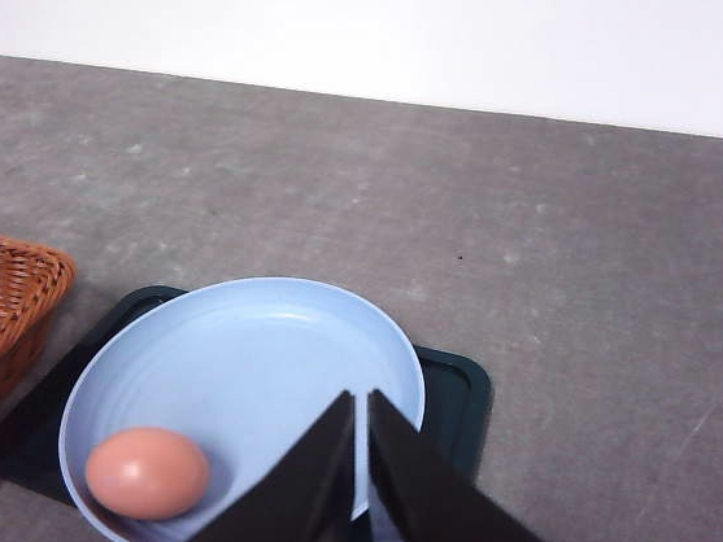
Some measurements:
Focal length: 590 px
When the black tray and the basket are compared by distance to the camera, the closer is the black tray.
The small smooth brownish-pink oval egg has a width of 2 inches.
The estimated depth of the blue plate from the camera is 15 inches.
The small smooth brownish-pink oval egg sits 11 inches from the camera.
